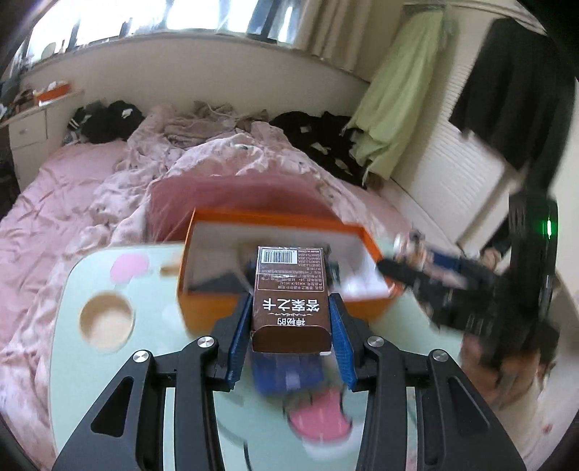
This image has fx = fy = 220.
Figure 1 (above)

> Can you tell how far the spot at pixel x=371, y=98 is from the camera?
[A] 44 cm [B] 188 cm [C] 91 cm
C
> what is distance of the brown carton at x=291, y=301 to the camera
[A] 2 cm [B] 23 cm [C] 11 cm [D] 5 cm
C
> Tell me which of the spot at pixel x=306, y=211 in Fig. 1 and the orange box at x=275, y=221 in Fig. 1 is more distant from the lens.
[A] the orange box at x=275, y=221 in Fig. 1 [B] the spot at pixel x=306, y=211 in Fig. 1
B
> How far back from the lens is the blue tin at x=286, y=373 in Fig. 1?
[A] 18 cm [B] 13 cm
A
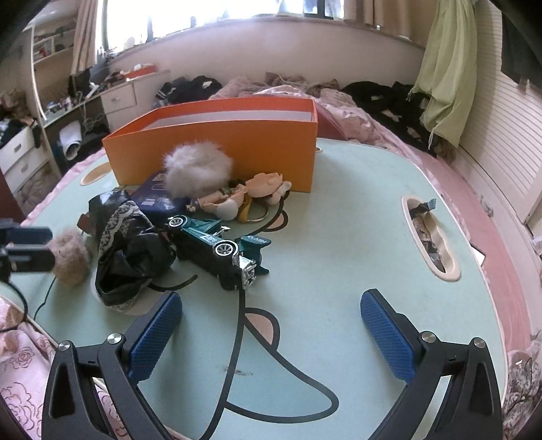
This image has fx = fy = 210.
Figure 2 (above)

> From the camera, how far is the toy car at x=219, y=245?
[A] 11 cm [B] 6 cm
A
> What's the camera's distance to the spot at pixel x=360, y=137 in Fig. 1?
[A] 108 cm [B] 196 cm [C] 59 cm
A
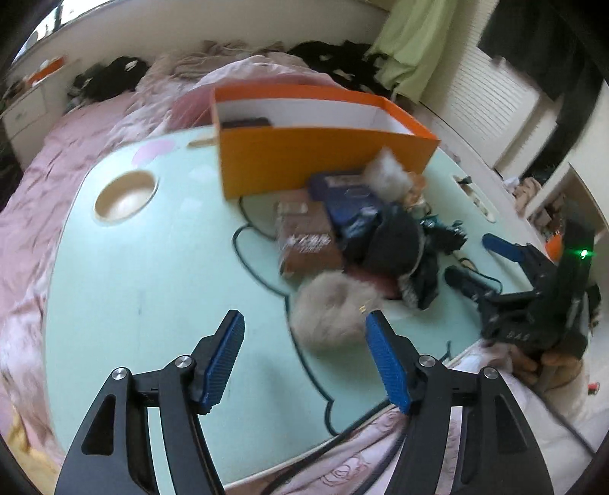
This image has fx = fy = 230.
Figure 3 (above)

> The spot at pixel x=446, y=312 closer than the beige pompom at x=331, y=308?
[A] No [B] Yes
A
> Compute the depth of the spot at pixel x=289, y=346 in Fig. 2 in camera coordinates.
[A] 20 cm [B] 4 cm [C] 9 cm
C
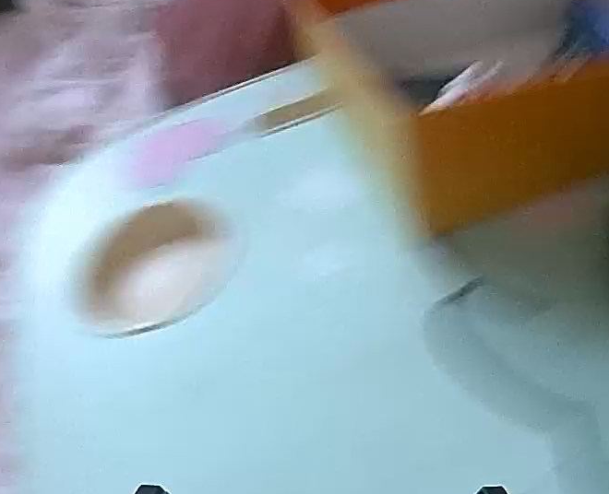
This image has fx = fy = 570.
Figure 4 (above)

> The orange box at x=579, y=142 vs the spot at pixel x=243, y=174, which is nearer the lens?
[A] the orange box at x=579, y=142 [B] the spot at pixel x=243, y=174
A
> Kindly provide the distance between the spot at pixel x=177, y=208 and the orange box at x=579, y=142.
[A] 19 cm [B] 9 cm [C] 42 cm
A
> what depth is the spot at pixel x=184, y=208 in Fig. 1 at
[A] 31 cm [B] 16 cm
A
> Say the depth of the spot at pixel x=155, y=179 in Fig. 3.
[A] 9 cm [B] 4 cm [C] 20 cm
C
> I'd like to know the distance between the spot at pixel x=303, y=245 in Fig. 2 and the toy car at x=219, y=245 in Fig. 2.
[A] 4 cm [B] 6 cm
B
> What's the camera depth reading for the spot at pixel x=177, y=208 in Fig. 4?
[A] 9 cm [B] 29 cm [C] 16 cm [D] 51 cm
B
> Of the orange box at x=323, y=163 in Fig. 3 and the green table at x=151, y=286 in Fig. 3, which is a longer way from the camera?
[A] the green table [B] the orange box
B
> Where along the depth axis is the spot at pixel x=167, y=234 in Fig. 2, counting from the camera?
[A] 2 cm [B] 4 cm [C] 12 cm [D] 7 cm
C
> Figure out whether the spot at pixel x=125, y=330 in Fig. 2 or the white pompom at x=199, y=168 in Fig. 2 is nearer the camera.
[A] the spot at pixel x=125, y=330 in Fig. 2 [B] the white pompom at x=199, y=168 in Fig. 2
A
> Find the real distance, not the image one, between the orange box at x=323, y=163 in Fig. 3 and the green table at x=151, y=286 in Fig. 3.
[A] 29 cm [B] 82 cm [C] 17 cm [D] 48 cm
C
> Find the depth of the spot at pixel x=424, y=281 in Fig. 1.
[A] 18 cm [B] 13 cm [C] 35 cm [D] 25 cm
B
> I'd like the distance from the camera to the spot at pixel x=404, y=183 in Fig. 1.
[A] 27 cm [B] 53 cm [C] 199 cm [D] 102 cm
D
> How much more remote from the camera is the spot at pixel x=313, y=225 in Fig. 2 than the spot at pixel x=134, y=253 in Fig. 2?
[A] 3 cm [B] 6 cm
B
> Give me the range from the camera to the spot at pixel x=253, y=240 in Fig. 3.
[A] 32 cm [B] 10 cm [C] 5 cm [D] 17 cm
D
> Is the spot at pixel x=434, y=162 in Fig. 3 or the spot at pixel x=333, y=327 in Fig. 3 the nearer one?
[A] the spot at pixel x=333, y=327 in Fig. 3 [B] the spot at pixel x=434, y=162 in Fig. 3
A
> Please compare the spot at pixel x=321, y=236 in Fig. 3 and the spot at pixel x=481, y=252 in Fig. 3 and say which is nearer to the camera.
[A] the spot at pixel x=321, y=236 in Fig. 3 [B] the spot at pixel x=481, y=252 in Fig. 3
A
